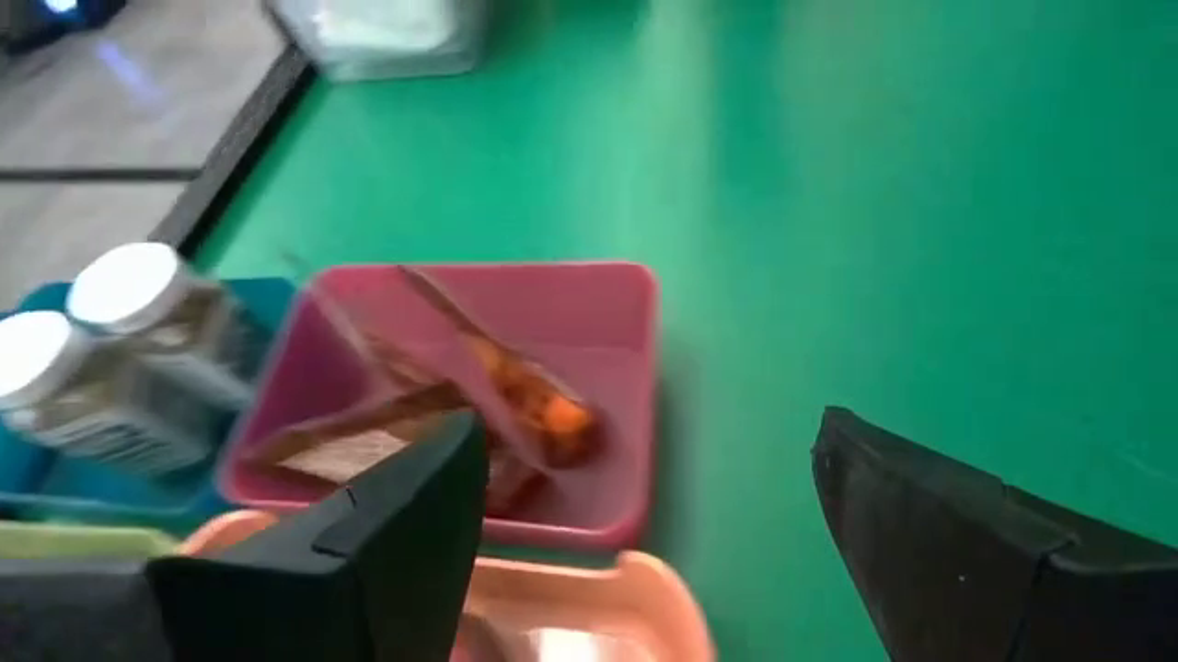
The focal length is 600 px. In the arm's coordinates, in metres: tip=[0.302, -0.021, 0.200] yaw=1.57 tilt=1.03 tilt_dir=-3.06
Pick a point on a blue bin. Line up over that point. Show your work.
Blue bin: pixel (50, 477)
Spot straight below the gripper: (674, 594)
Offset right in the picture: about -0.359 m
Offset up in the picture: about 0.100 m
Picture right, in the arm's axes = (cos(yaw), sin(yaw)) = (cos(1.57), sin(1.57)) = (0.001, 1.000)
Picture up, in the arm's axes = (-sin(yaw), cos(yaw)) = (-1.000, 0.001)
Move = offset right * picture right + offset up * picture up = -0.359 * (0.001, 1.000) + 0.100 * (-1.000, 0.001) = (-0.100, -0.359) m
Target = tip + move = (0.302, -0.021) + (-0.100, -0.359) = (0.202, -0.380) m
Length of the move = sqrt((-0.100)^2 + (-0.359)^2) = 0.373 m
Lined up before moving (within 0.02 m)? 0.373 >= 0.02, so no
